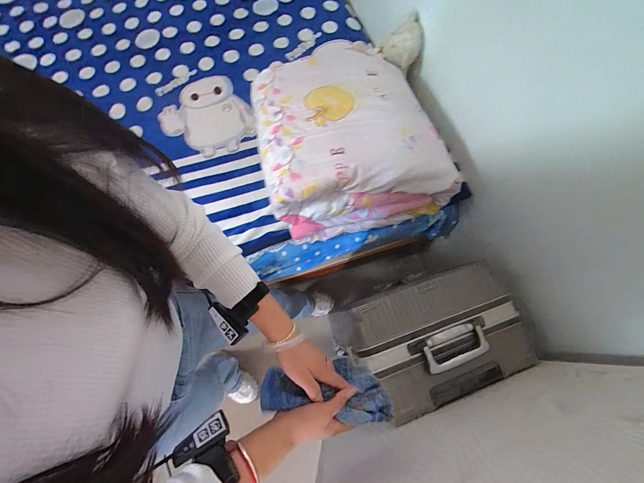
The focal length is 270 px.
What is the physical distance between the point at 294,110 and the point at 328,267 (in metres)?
0.627

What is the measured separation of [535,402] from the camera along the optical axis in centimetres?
48.5

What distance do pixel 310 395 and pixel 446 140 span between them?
0.988 metres

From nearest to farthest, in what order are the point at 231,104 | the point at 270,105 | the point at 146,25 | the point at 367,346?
the point at 367,346 < the point at 270,105 < the point at 231,104 < the point at 146,25

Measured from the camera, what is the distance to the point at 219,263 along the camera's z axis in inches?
15.63

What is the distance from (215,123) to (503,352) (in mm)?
1257

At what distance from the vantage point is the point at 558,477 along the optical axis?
0.293m

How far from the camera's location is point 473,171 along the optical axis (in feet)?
2.979

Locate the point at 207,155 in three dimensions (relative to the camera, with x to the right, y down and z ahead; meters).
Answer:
(-0.435, -0.326, 1.038)

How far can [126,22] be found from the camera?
4.503 feet

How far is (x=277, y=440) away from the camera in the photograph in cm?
37.5

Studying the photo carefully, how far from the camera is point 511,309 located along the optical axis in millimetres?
694

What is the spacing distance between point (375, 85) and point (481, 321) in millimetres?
684

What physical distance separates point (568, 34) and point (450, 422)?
49.69 inches

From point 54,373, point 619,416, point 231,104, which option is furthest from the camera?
point 231,104

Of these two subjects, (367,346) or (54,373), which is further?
(367,346)

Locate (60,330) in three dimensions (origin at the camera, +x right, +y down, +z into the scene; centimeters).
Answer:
(-17.4, 5.9, 18.2)

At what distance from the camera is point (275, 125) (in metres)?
0.735

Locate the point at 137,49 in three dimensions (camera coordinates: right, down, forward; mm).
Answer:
(-927, -966, 1373)

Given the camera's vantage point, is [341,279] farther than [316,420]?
Yes

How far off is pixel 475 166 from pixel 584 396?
693mm

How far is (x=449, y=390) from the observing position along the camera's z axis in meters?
0.647

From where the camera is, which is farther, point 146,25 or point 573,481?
point 146,25
